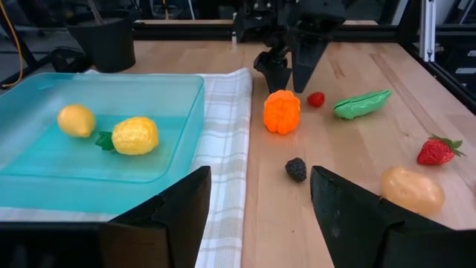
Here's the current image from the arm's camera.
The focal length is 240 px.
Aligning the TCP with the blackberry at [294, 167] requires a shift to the right.
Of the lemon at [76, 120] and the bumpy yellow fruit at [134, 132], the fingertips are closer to the bumpy yellow fruit.
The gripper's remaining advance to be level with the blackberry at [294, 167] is one hundred forty-seven millimetres.
